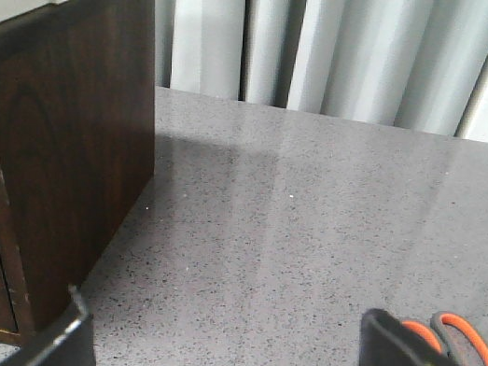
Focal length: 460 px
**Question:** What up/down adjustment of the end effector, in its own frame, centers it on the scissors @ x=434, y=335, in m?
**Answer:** 0.141 down

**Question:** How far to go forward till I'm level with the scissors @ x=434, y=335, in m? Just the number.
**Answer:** 0.198

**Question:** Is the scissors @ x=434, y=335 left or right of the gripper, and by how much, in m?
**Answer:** 0.156 to the right

